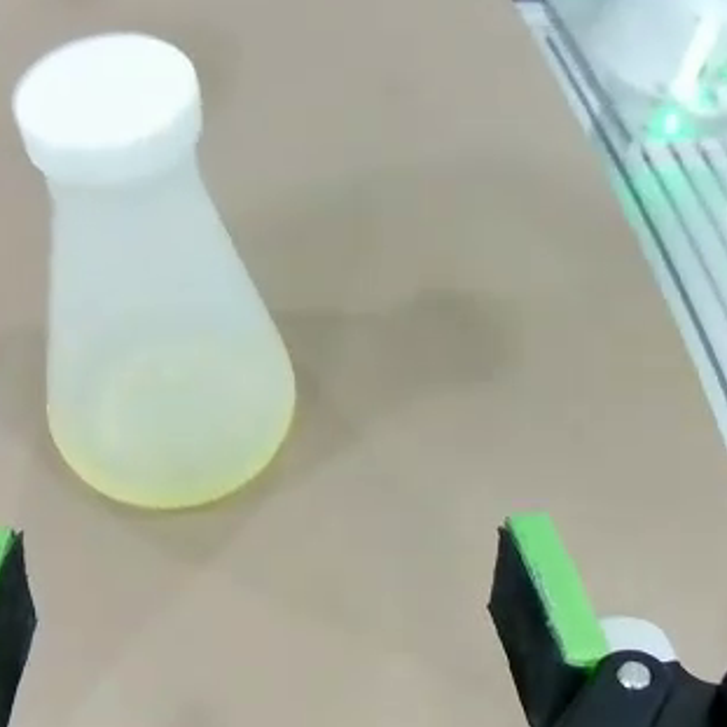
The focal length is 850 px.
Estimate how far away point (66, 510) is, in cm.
33.2
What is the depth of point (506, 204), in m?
0.43
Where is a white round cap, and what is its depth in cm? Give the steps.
Position in the image: (106, 101)
Edge pixels: (20, 133), (199, 88)
Span in the image = sqrt((199 - 20)^2 + (133 - 88)^2) = 185 px
Physical span ≈ 5.0 cm
Depth = focal length * physical span / span in the image = 850 * 5.0 / 185 = 23.0 cm
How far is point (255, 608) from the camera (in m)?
0.30
